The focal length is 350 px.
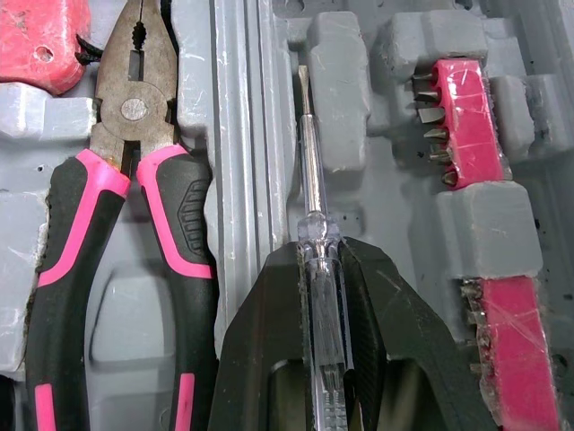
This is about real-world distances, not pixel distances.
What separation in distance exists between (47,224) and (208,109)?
60 millimetres

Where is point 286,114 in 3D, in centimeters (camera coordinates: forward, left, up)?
(11.5, 0.2, 3.5)

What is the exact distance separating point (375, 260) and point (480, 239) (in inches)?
1.82

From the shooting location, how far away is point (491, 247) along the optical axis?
108mm

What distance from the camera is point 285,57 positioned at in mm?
119

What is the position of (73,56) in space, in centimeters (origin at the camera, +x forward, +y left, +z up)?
(11.8, 7.4, 5.6)

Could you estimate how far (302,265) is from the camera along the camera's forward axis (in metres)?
0.094

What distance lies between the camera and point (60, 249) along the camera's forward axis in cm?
10.1

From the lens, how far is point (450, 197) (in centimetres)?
11.6

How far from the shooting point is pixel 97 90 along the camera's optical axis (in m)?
0.114

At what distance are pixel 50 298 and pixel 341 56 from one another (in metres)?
0.118

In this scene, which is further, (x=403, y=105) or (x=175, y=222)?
(x=403, y=105)

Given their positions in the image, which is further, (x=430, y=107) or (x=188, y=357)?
(x=430, y=107)

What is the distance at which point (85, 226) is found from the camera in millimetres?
102

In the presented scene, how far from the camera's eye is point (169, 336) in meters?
0.109

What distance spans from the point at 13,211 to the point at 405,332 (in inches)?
4.57

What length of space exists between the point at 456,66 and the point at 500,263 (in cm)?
6.8

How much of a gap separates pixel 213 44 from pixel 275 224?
0.066 metres

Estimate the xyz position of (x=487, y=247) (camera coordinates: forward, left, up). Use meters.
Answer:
(0.108, -0.060, -0.008)

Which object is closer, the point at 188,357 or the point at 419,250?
the point at 188,357

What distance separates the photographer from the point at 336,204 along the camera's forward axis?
4.82 inches
